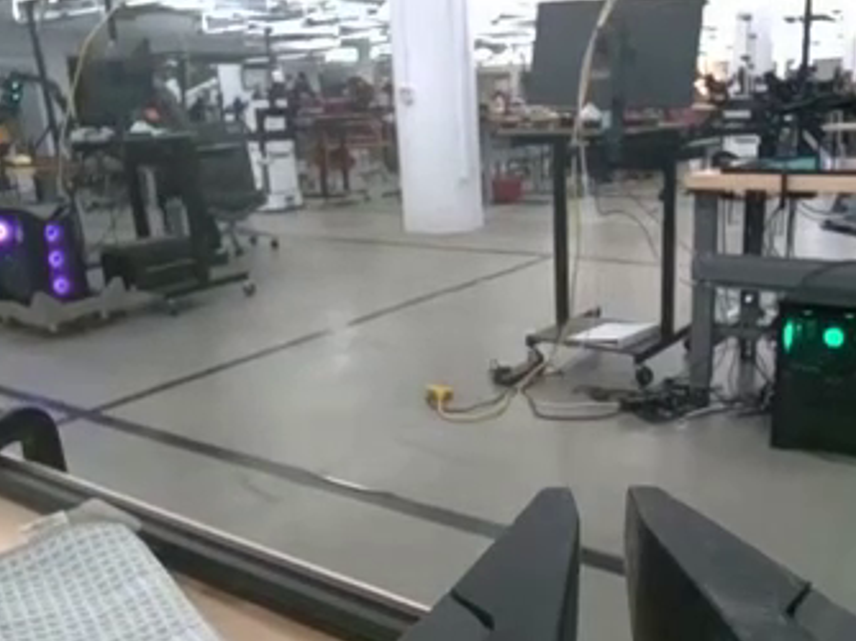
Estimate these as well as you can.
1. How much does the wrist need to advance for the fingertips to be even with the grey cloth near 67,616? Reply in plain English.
That'd be 23.2 centimetres.
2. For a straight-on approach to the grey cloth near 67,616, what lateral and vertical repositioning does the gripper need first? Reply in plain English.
22.6 centimetres left and 19.1 centimetres down should do it.
